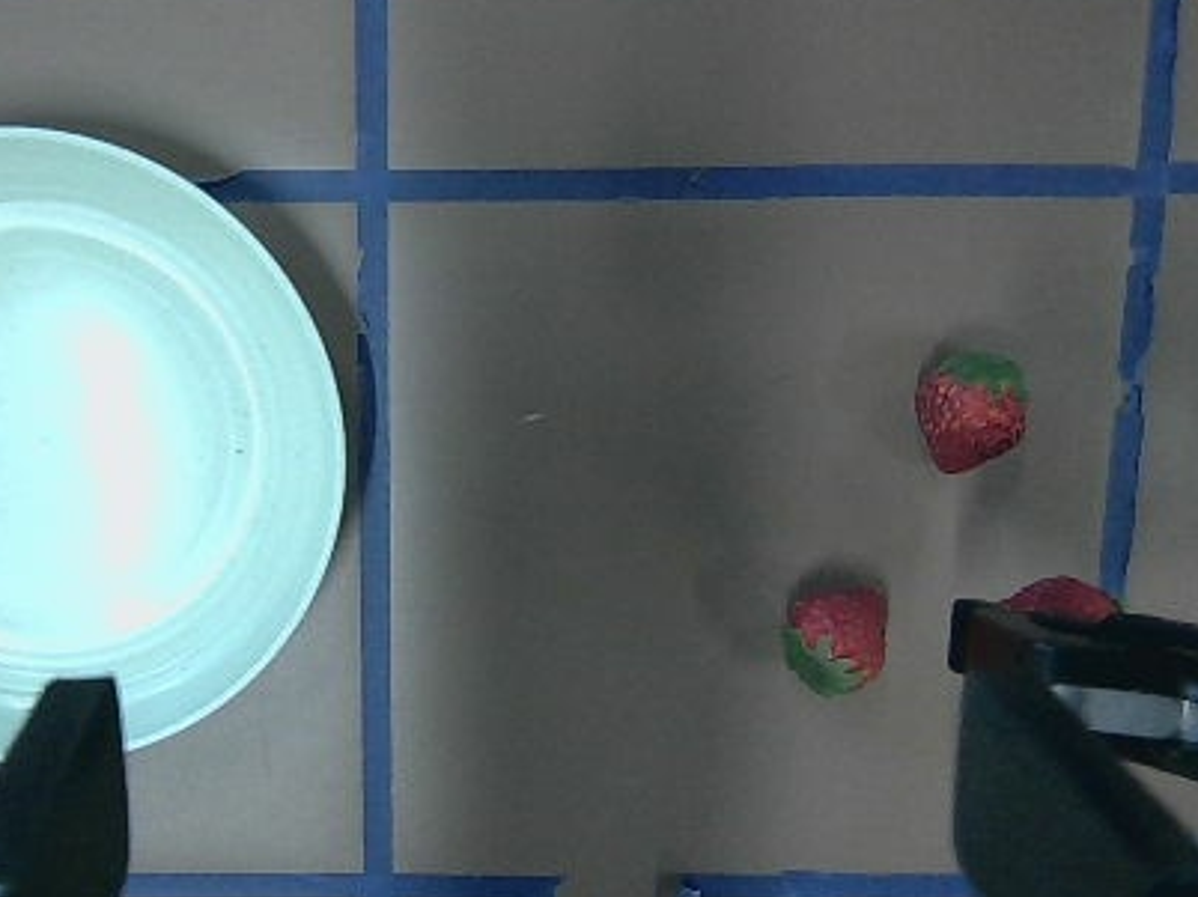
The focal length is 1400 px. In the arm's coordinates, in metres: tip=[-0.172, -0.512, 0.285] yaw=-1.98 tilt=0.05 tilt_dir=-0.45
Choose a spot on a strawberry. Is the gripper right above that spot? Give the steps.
Strawberry: at (973, 397)
Where the gripper would land: (494, 364)
Gap right in the image ~ 0.140 m
Gap up in the image ~ -0.008 m
Image right, in the arm's axes = (cos(yaw), sin(yaw)) = (cos(-1.98), sin(-1.98)) = (-0.398, -0.917)
Image up, in the arm's axes = (-sin(yaw), cos(yaw)) = (0.917, -0.398)
Move = gap right * image right + gap up * image up = 0.140 * (-0.398, -0.917) + (-0.008) * (0.917, -0.398) = (-0.063, -0.125) m
New position = tip + move = (-0.172, -0.512) + (-0.063, -0.125) = (-0.235, -0.637) m
Length of the move = sqrt((-0.063)**2 + (-0.125)**2) = 0.140 m
Lined up (within 0.02 m)? 0.140 >= 0.02, so no
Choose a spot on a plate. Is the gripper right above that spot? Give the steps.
Plate: at (19, 406)
Where the gripper would land: (494, 364)
Gap right in the image ~ -0.149 m
Gap up in the image ~ -0.010 m
Image right, in the arm's axes = (cos(yaw), sin(yaw)) = (cos(-1.98), sin(-1.98)) = (-0.398, -0.917)
Image up, in the arm's axes = (-sin(yaw), cos(yaw)) = (0.917, -0.398)
Move = gap right * image right + gap up * image up = -0.149 * (-0.398, -0.917) + (-0.010) * (0.917, -0.398) = (0.050, 0.141) m
New position = tip + move = (-0.172, -0.512) + (0.050, 0.141) = (-0.122, -0.371) m
Length of the move = sqrt(0.050**2 + 0.141**2) = 0.150 m
Lined up (within 0.02 m)? 0.150 >= 0.02, so no
